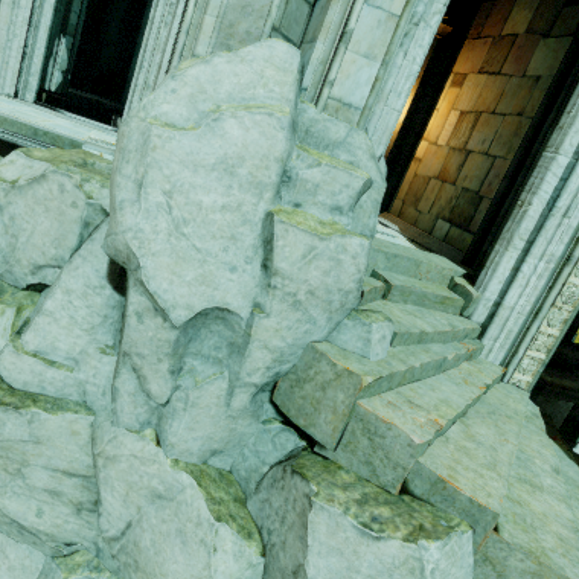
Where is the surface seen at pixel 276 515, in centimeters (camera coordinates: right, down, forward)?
(-18, 224, 511)

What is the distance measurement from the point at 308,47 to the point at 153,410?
4.29m

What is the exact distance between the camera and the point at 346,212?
5008 mm

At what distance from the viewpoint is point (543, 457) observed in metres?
6.18

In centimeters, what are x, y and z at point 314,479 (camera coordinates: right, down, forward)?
(19, 174, 476)

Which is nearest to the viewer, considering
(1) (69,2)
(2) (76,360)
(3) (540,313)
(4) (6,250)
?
(2) (76,360)

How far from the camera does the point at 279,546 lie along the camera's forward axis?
5.02 metres

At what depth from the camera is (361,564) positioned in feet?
14.4

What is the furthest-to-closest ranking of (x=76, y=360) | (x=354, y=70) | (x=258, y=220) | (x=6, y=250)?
(x=6, y=250) > (x=76, y=360) > (x=354, y=70) > (x=258, y=220)

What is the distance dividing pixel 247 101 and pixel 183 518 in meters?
4.36

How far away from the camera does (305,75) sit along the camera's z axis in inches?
203

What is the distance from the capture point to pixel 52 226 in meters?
6.03

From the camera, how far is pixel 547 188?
7096mm

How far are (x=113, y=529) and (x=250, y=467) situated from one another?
1.92 metres

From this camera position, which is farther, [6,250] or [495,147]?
[495,147]

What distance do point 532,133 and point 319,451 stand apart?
611 centimetres

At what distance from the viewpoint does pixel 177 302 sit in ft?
14.5

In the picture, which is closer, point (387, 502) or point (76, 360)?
point (387, 502)

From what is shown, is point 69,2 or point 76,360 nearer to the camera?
point 76,360

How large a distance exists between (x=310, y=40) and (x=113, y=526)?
6083 mm

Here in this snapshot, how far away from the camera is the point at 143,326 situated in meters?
4.58

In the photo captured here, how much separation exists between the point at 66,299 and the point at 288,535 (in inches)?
139

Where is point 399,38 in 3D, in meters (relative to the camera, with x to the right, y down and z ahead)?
(1.15, -2.71, 5.28)
